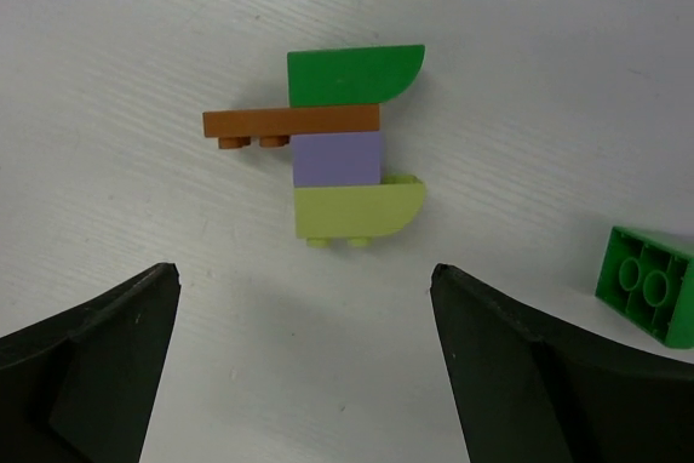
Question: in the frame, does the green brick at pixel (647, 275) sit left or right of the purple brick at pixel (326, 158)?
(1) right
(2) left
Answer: (1) right

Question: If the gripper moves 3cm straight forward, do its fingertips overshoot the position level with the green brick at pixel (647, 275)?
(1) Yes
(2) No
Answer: (1) Yes

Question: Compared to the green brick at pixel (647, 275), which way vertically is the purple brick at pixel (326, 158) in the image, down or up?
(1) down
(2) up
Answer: (2) up

